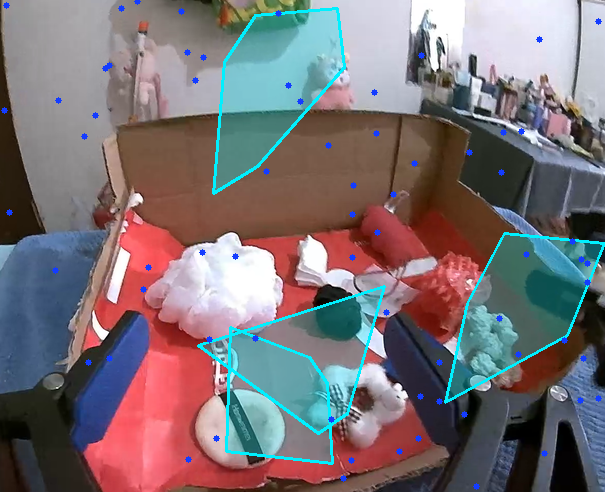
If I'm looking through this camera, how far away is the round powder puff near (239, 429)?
16.3 cm
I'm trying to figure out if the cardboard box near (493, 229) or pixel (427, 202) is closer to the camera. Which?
the cardboard box near (493, 229)
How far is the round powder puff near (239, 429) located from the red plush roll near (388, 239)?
23.0 cm
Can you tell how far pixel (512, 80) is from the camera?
111.1 cm
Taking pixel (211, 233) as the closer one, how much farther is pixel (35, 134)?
62.6 cm
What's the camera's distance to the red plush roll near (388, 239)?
31.9 cm
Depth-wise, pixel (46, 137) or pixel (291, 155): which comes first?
pixel (291, 155)
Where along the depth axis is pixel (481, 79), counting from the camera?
108.4 cm
